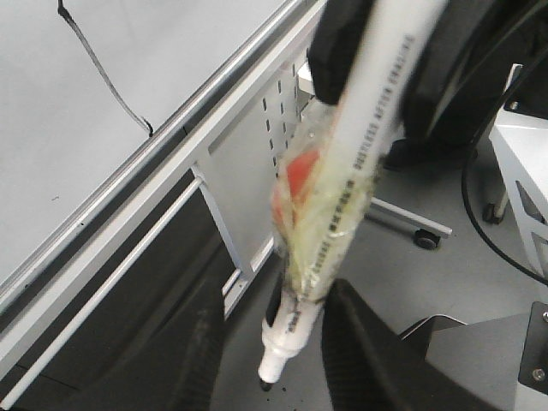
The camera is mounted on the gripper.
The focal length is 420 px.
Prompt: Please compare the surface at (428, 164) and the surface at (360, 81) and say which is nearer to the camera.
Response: the surface at (360, 81)

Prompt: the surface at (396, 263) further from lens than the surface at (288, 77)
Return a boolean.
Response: true

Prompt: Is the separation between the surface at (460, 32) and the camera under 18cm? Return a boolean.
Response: true

